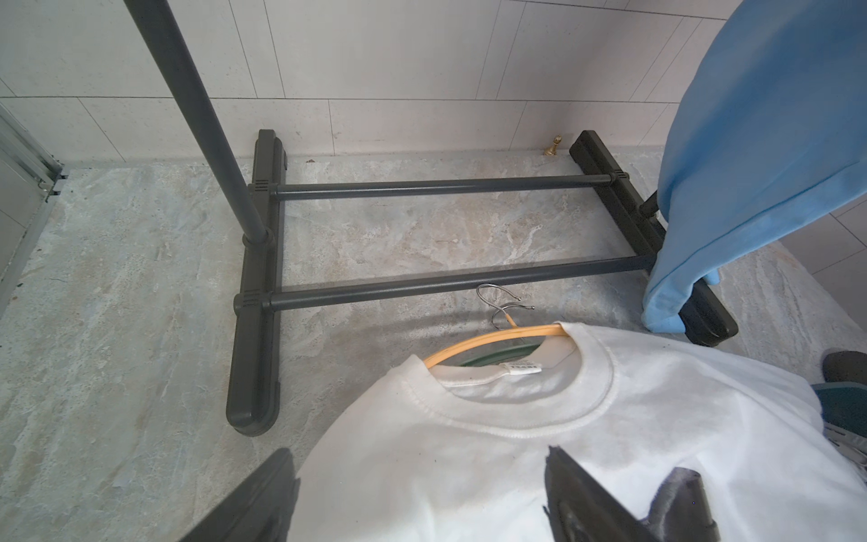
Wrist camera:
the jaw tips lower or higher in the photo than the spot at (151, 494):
higher
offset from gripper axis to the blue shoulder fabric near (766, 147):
right 28.3cm, up 7.0cm
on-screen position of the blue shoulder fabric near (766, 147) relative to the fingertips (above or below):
above
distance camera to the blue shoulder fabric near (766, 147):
24.9cm
